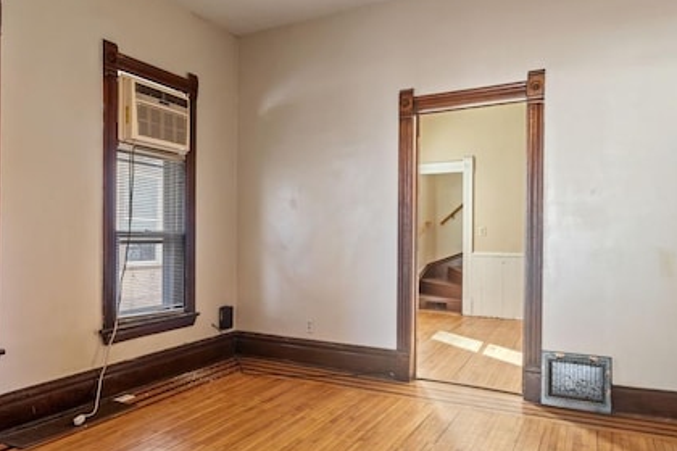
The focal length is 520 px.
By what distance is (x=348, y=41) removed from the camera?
14.6 ft

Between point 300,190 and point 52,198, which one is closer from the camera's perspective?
point 52,198

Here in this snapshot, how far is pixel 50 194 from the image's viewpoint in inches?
124

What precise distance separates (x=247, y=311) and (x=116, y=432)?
1993 mm

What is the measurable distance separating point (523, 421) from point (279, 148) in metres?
2.91

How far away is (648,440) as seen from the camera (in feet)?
9.83

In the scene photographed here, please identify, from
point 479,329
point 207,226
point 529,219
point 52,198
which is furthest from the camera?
point 479,329

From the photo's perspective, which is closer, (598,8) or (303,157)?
(598,8)

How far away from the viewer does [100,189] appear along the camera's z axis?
3487 mm

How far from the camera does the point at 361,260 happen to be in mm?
4348

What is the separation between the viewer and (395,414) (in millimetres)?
3344

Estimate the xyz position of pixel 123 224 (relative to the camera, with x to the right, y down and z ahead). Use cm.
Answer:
(-158, 0, 372)

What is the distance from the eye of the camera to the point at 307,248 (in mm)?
4576

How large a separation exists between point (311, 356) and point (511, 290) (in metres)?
3.85

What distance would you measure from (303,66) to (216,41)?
2.70ft

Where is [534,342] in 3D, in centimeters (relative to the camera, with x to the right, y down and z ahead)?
(135, 81, 367)

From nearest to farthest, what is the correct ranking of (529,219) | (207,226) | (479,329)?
(529,219) → (207,226) → (479,329)

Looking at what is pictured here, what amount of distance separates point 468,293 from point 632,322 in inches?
164

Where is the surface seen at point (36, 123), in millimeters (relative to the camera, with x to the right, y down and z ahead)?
(-1828, -616, 3069)

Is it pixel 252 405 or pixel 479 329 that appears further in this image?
pixel 479 329

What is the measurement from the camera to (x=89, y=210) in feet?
11.2

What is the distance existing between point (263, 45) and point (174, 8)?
0.89 m

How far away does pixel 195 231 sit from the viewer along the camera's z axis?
436cm
